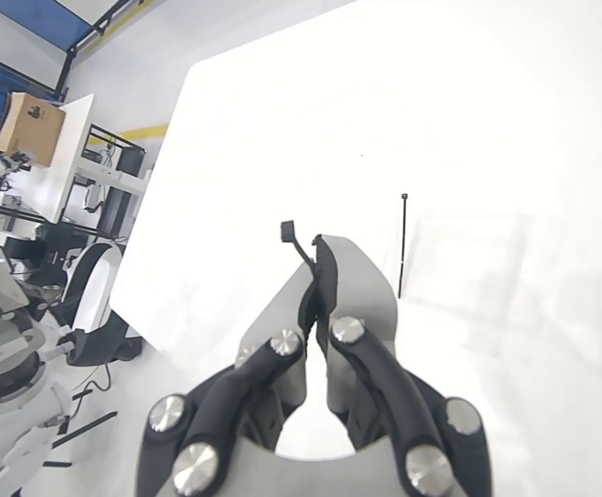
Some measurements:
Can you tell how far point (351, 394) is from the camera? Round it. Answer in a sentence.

It's roughly 0.08 m from the lens.

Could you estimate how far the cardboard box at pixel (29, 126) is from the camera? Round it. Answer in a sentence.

That's 1.54 m.

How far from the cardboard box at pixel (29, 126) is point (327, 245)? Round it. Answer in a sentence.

I get 1.99 m.

